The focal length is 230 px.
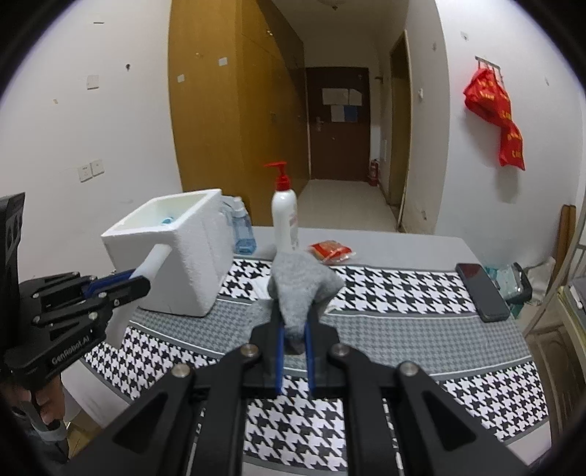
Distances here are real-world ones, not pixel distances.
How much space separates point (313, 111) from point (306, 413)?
3.90 meters

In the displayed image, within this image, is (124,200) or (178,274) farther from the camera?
(124,200)

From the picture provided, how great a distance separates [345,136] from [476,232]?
283.3 cm

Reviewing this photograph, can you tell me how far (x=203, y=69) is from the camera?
1054mm

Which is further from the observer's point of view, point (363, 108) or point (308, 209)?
point (363, 108)

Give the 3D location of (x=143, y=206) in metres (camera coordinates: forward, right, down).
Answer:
(0.369, -0.301, -0.085)

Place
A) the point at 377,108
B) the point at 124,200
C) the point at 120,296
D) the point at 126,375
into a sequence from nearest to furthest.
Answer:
the point at 120,296 → the point at 126,375 → the point at 124,200 → the point at 377,108

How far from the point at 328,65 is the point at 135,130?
321.5 centimetres

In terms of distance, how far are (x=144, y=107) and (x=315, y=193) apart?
2.55m

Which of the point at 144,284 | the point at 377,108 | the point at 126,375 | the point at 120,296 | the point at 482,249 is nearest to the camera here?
the point at 120,296

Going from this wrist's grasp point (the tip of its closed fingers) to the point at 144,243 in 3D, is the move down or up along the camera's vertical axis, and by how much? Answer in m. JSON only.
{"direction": "up", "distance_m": 0.045}

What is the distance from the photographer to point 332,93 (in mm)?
2974

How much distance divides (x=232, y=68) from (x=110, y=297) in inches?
59.63

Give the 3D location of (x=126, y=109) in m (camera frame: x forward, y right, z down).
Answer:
(0.873, -1.020, -0.850)

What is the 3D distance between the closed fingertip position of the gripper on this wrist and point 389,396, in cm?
7.7

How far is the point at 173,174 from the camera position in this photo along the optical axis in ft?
4.80

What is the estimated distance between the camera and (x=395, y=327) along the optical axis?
296 mm

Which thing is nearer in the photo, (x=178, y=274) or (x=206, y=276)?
(x=178, y=274)

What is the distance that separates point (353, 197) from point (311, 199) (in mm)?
587

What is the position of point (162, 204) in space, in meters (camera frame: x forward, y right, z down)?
(0.403, -0.273, -0.094)

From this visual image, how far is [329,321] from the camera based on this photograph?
32.1 centimetres

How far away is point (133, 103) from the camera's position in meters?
0.91

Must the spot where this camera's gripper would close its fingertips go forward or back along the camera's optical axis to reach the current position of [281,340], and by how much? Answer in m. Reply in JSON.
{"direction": "back", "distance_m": 0.046}

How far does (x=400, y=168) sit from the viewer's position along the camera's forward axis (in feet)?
7.94

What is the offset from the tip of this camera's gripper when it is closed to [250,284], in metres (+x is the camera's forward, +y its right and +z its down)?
(0.278, -0.081, 0.029)

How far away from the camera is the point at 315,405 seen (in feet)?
0.69

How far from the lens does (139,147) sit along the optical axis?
1080 millimetres
